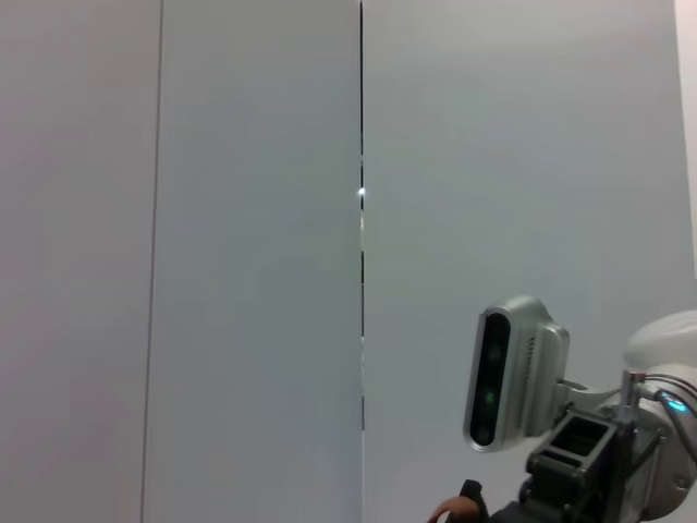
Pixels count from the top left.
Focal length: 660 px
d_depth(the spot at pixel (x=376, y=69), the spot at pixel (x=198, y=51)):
302 millimetres
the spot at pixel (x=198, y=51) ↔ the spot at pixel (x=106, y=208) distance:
200 millimetres
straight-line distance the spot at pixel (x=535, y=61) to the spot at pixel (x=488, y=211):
203 millimetres
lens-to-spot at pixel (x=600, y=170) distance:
828 millimetres
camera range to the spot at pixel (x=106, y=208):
519 millimetres
